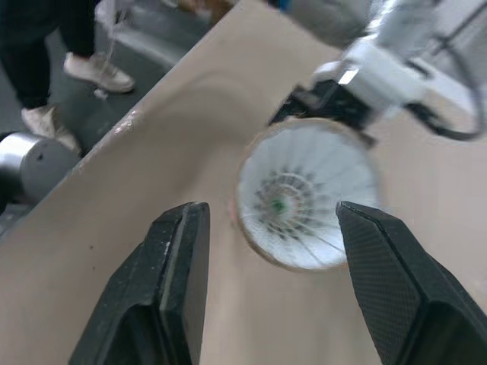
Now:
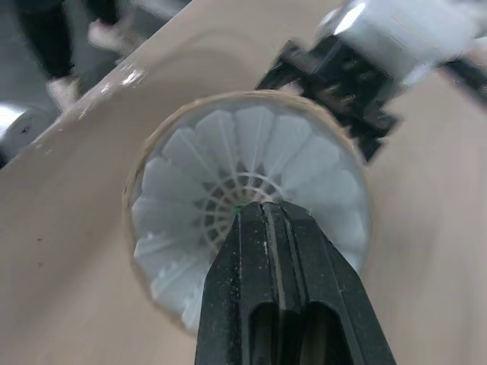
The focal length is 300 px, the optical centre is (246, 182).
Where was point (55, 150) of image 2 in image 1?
[93, 173]
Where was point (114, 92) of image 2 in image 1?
[134, 125]
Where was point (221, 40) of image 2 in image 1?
[218, 81]
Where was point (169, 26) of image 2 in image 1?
[176, 69]
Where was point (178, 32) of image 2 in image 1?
[183, 74]
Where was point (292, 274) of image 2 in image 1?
on the gripper
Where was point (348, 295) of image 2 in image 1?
on the gripper
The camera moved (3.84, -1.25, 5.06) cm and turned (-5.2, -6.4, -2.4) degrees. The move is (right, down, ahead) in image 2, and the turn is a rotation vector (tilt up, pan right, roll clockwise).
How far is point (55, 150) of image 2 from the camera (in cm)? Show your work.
In image 1: (93, 173)
Lens distortion: small
Without the rotation = (93, 173) rotated by (5.2, 6.4, 2.4) degrees = (133, 141)
Shift in x = 133 - 55 = 78 px
Pixels from centre = 133 - 246 = -113 px
Depth = (focal length × move right - pixels from centre × move ahead) / shift = (300 × 3.84 - (-113) × 5.06) / 78 = (1152 - (-571.78)) / 78 = 1723.78 / 78 = 22.1 cm
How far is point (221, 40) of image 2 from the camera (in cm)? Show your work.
In image 1: (218, 81)
Lens distortion: small
Without the rotation = (218, 81) rotated by (5.2, 6.4, 2.4) degrees = (256, 50)
Shift in x = 256 - 221 = 35 px
Pixels from centre = 256 - 246 = 10 px
Depth = (focal length × move right - pixels from centre × move ahead) / shift = (300 × 3.84 - 10 × 5.06) / 35 = (1152 - 50.6) / 35 = 1101.4 / 35 = 31.5 cm
